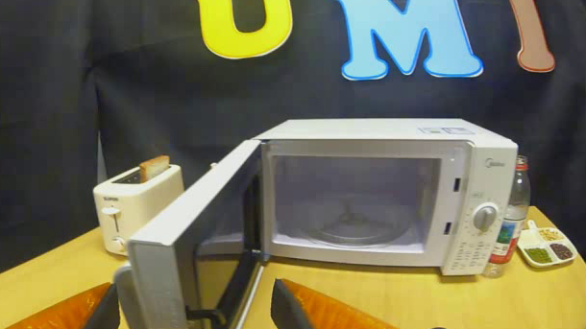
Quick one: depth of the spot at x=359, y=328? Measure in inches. It's 4.1 in away.
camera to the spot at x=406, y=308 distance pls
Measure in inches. It's roughly 15.0 in from the lens.
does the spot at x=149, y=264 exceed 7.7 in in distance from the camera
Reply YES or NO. NO
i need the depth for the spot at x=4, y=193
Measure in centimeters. I'd estimate 57.6 cm.
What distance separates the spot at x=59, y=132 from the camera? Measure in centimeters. Around 75.5 cm.
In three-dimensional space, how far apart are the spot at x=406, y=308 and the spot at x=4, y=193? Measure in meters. Straight line: 0.963 m.
